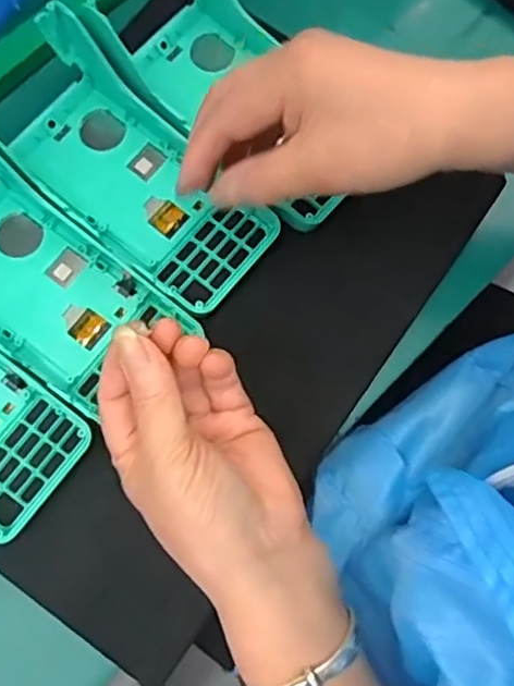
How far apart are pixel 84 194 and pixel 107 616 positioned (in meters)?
0.231

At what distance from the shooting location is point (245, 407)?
11.65 inches

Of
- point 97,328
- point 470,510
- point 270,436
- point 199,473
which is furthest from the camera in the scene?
point 97,328

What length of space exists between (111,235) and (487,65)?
8.15 inches

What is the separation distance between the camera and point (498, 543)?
18.3 cm

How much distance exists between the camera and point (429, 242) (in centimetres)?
34.5

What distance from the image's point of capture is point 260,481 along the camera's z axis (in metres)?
0.272

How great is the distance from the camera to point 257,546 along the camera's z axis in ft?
0.824

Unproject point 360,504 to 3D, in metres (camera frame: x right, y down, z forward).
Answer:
(0.063, 0.097, 0.368)

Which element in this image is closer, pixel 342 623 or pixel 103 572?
pixel 342 623

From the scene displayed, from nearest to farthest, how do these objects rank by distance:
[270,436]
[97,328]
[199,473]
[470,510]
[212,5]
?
[470,510] < [199,473] < [270,436] < [97,328] < [212,5]

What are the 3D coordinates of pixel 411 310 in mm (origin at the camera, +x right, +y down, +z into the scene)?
(87, -18, 347)

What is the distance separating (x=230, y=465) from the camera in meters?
0.262

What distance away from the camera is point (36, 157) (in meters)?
0.360

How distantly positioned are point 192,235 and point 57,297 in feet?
0.272

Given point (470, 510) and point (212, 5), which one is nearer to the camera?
point (470, 510)

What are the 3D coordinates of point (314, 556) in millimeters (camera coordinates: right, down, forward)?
(25, 95, 269)

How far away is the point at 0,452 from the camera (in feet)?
1.063

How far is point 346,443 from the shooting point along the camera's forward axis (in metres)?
0.399

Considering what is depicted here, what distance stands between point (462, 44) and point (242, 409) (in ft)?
0.976

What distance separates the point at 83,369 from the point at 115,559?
0.102 metres

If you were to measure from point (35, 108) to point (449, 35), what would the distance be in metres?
0.282

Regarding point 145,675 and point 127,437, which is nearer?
point 127,437
